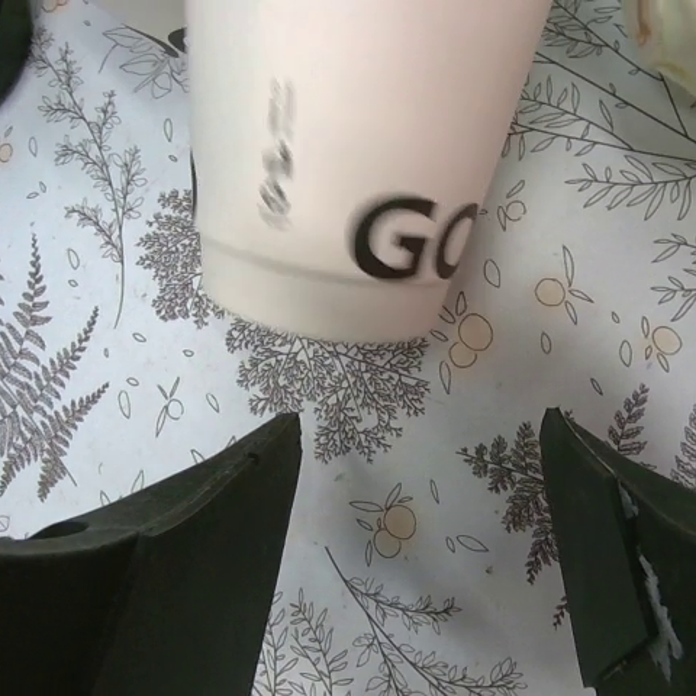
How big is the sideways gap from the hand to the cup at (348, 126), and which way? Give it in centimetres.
left 1.2 cm
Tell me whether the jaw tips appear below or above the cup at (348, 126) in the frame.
below
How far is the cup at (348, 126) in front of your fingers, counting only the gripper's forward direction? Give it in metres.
roughly 0.012 m
